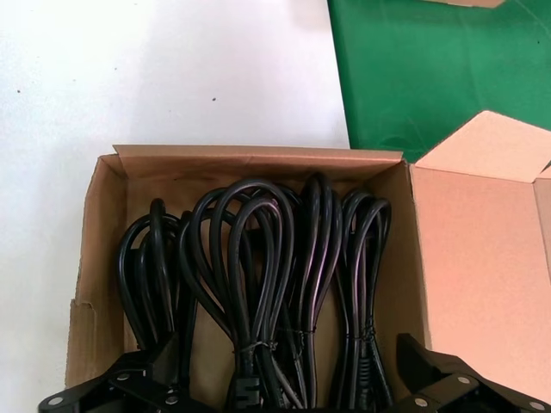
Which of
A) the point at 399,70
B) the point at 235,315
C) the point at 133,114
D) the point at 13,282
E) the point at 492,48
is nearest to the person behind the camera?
the point at 235,315

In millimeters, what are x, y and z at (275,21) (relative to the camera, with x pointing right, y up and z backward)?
(-1, 150, -269)

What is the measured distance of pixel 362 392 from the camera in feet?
0.69

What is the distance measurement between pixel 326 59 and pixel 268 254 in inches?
7.06

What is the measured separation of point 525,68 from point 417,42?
0.13 m

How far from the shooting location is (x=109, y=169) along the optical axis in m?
0.18

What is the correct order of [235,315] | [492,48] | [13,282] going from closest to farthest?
[235,315] → [13,282] → [492,48]

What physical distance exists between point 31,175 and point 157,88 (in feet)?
0.32

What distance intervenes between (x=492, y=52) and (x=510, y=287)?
0.743 ft

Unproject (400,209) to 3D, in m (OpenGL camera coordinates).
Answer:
(0.082, -0.001, -0.224)

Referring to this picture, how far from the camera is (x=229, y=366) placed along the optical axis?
0.21 m

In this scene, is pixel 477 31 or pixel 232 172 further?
pixel 477 31

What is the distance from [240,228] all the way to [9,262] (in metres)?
0.14

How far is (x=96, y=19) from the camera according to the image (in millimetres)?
231

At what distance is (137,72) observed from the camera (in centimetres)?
23.4

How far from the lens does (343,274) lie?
210 mm

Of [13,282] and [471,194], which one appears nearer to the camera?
[13,282]

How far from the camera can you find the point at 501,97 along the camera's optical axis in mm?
321

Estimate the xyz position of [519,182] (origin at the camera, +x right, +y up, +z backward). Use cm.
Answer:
(21.6, 2.3, -29.7)

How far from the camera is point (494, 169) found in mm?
270

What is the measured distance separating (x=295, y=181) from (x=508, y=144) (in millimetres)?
164

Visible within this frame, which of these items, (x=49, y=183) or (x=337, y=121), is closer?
(x=49, y=183)

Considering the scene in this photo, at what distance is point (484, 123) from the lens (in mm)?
222
